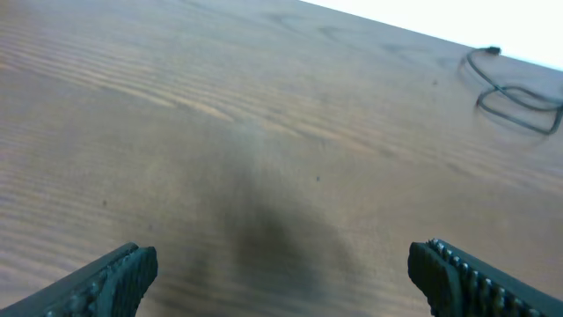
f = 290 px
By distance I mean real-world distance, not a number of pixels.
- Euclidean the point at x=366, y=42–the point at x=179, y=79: 306 mm
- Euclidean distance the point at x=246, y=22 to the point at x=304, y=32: 90 mm
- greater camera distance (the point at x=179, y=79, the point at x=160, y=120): the point at x=179, y=79
